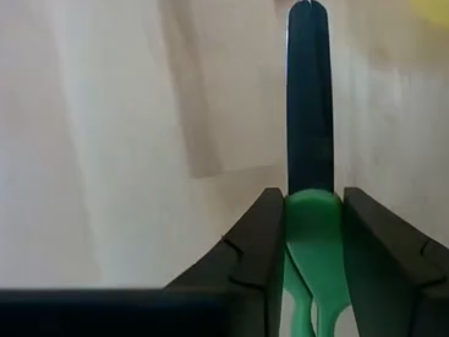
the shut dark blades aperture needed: 1.1 centimetres
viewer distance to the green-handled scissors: 9.6 centimetres
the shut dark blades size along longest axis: 4.6 centimetres
